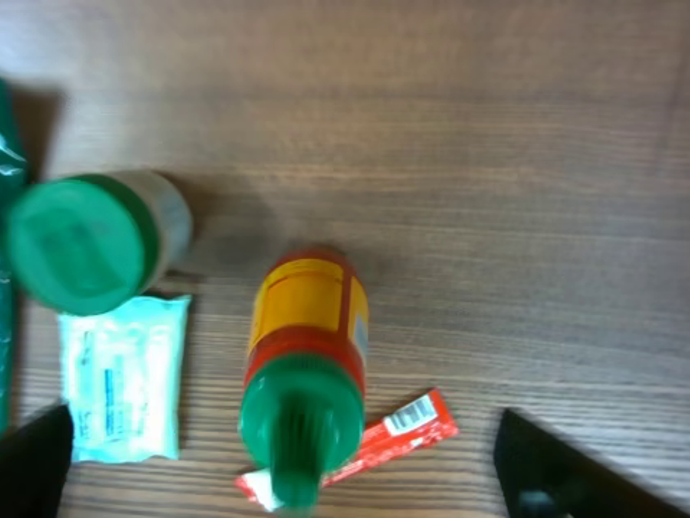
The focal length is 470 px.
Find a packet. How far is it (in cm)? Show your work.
Pixel: (125, 343)
Endpoints: (63, 379), (178, 379)
Span in the image = 178 - 63 = 115 px
True span ≈ 7.4 cm
Depth = focal length * true span / span in the image = 470 * 7.4 / 115 = 30.2 cm
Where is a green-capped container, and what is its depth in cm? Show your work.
Pixel: (97, 225)
Endpoints: (86, 174), (113, 306)
Span in the image = sqrt((113 - 86)^2 + (306 - 174)^2) = 135 px
True span ≈ 6.3 cm
Depth = focal length * true span / span in the image = 470 * 6.3 / 135 = 21.9 cm
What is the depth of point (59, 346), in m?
0.32
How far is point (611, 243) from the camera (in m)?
0.27
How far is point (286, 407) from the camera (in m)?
0.16
